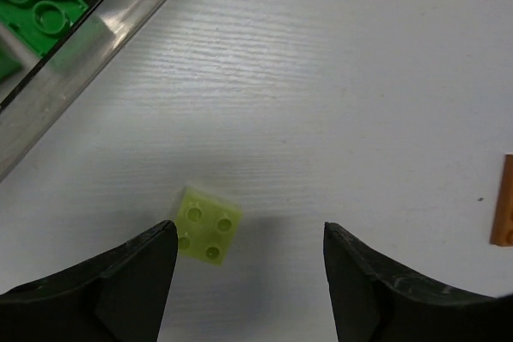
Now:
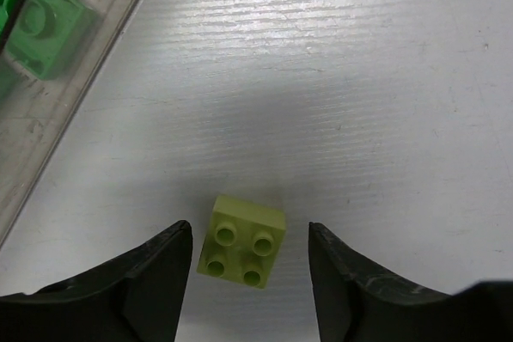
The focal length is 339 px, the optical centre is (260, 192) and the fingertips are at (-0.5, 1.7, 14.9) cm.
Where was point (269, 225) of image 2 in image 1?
[229, 209]
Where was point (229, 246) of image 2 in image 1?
[197, 223]
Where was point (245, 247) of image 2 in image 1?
[209, 225]
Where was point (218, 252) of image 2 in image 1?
[186, 229]
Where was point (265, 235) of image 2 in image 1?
[226, 216]
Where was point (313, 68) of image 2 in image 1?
[268, 95]
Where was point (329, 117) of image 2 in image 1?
[277, 133]
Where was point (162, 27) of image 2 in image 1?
[157, 48]
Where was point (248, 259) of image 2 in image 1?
[211, 236]
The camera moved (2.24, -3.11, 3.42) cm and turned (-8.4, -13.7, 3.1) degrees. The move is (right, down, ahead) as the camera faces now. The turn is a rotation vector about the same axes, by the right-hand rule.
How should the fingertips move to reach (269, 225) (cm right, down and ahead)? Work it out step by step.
Match in image 1: (229, 209)
Lens distortion: small
Without the rotation = (229, 209) rotated by (8.4, 13.7, -3.1) degrees = (310, 158)
Shift in y = 158 − 225 = -67 px
Pixels from centre = 158 − 192 = -34 px
Depth = (focal length × move down − pixels from centre × move ahead) / shift = (339 × (-3.11) − (-34) × 3.42) / (-67) = (-1054.29 − (-116.28)) / (-67) = -938.01 / (-67) = 14.0 cm
Right of the camera = (x − centre x) × depth / focal length = (269 − 260) × 14.0 / 339 = 0.4 cm
Down from the camera = (y − centre y) × depth / focal length = (225 − 192) × 14.0 / 339 = 1.4 cm
From the fingertips = (right, down, depth) − fingertips = (0.4, 1.4, 14.0) − (-0.5, 1.7, 14.9) = (0.9, -0.3, -0.9) cm
Is that point where the fingertips would close? yes
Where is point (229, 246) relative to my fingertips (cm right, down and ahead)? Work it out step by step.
Match in image 1: (197, 223)
Lens distortion: small
Without the rotation = (197, 223) rotated by (8.4, 13.7, -3.1) degrees = (279, 174)
Shift in y = 174 − 246 = -72 px
Pixels from centre = 174 − 192 = -18 px
Depth = (focal length × move down − pixels from centre × move ahead) / shift = (339 × (-3.11) − (-18) × 3.42) / (-72) = (-1054.29 − (-61.56)) / (-72) = -992.73 / (-72) = 13.8 cm
Right of the camera = (x − centre x) × depth / focal length = (229 − 260) × 13.8 / 339 = -1.3 cm
Down from the camera = (y − centre y) × depth / focal length = (246 − 192) × 13.8 / 339 = 2.2 cm
From the fingertips = (right, down, depth) − fingertips = (-1.3, 2.2, 13.8) − (-0.5, 1.7, 14.9) = (-0.8, 0.5, -1.1) cm
Is that point where the fingertips would close? yes
